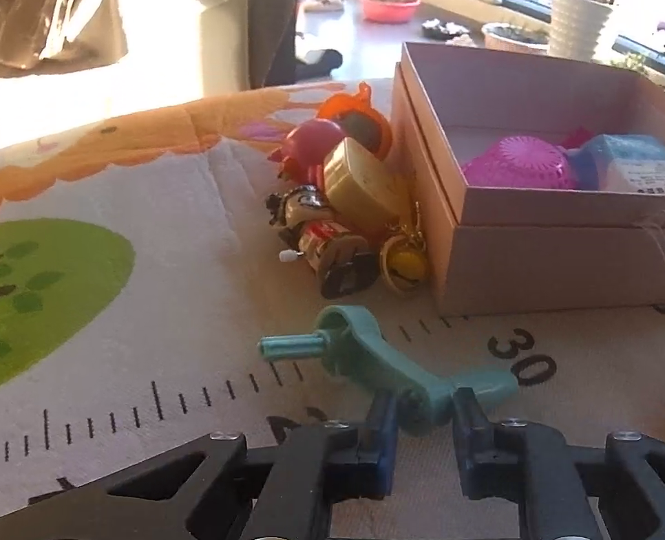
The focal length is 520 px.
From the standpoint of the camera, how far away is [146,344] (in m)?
0.22

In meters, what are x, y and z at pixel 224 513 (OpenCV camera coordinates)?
(-0.020, 0.041, 0.080)

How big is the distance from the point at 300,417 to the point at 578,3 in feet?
6.46

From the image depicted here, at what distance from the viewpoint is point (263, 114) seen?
382mm

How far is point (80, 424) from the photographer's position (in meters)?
0.18

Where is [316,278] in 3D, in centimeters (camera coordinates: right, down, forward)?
(-0.8, 0.4, 25.1)

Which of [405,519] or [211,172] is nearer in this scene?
[405,519]

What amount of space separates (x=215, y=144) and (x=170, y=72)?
22.17 inches

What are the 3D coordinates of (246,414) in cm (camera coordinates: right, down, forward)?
(-3.4, 5.5, 19.2)

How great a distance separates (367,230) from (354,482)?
172 millimetres

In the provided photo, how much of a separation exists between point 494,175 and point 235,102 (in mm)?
230

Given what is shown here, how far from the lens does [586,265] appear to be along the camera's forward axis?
0.21 m

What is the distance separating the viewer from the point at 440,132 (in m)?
0.22

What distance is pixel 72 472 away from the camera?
0.17m

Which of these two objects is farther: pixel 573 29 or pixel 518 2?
pixel 518 2

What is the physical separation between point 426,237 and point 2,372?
21.5 centimetres

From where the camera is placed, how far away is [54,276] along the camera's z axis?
250 mm

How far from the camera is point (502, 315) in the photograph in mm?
231

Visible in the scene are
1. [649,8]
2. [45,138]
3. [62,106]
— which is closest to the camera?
[45,138]

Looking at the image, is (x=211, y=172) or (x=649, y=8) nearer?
(x=211, y=172)

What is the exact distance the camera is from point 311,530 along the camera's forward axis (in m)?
0.07

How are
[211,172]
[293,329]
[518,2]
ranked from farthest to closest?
[518,2], [211,172], [293,329]

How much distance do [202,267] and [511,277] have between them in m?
0.15
